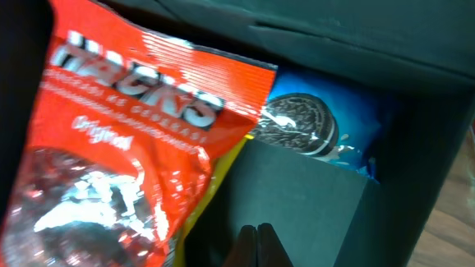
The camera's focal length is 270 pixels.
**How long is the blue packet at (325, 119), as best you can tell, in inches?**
I'd put the blue packet at (325, 119) at 2.2 in.

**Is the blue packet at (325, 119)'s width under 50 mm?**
yes

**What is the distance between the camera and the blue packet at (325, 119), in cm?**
Roughly 12.4 cm.

